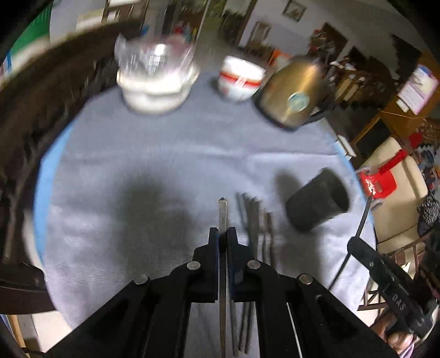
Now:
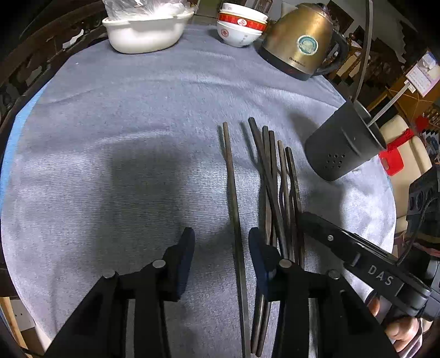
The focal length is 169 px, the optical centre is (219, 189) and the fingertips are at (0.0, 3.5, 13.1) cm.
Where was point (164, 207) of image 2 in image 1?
[171, 261]
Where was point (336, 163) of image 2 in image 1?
[310, 218]
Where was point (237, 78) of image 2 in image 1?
[235, 144]
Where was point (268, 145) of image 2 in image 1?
[255, 213]
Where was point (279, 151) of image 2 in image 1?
[264, 216]
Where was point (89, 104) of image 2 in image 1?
[114, 169]
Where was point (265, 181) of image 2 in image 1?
[251, 241]
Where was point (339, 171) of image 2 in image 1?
[313, 223]
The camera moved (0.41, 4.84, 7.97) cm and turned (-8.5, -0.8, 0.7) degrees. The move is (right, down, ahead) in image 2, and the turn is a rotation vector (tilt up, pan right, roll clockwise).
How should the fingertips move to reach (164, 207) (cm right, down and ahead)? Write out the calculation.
Match in image 1: (171, 261)
Lens distortion: too large to triangulate
Depth: about 13.7 cm
Right of the camera: about -4.7 cm
Down from the camera: about 1.5 cm
Offset = (right, down, depth) - fingertips = (-4.7, 1.5, 13.7) - (0.0, 3.5, 13.1) = (-4.7, -2.0, 0.6) cm
Would the fingertips close on that exact spot? maybe
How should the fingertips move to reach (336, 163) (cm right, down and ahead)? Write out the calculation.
Match in image 1: (310, 218)
Lens distortion: too large to triangulate
Depth: about 17.2 cm
Right of the camera: about 14.5 cm
Down from the camera: about -3.2 cm
Offset = (right, down, depth) - fingertips = (14.5, -3.2, 17.2) - (0.0, 3.5, 13.1) = (14.5, -6.7, 4.1) cm
Would the fingertips close on that exact spot? no
